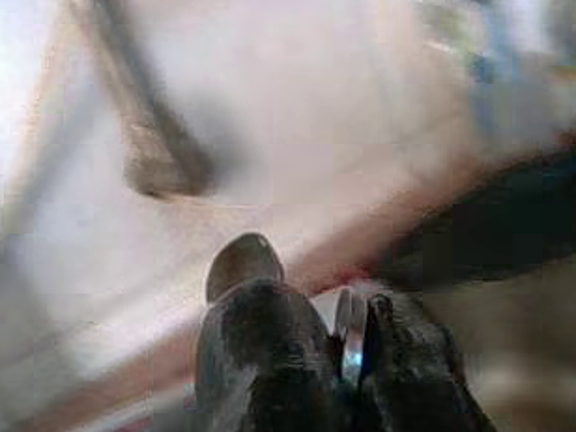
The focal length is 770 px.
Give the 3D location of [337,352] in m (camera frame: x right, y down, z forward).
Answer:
(0.006, 0.017, 0.091)

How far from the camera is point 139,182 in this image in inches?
20.83

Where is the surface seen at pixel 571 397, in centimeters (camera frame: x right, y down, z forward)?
(20.8, 13.3, 54.6)

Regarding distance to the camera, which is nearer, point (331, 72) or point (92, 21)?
point (92, 21)

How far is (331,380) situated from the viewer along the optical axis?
0.078 metres

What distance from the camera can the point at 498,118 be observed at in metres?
0.578

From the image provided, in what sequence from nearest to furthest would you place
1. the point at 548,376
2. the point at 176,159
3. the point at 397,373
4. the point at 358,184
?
1. the point at 397,373
2. the point at 176,159
3. the point at 548,376
4. the point at 358,184

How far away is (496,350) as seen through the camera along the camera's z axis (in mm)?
576

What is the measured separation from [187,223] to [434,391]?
0.493 meters

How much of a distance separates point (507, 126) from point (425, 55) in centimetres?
12.7

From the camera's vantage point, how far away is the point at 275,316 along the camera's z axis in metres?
0.091

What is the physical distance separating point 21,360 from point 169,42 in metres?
0.240

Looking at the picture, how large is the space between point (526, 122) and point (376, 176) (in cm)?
13.1

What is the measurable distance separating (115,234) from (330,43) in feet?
0.765

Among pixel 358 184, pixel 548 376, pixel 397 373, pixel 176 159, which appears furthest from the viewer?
pixel 358 184

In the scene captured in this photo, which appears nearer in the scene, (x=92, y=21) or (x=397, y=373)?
(x=397, y=373)

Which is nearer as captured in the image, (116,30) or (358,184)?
(116,30)

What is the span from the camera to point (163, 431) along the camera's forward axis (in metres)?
0.457

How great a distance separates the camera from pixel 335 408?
0.236 ft

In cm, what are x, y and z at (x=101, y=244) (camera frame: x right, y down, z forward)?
(-12.8, 2.0, 52.3)

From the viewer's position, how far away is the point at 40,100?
49.2cm

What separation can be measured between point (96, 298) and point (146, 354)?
0.176 ft

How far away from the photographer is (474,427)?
0.068 metres
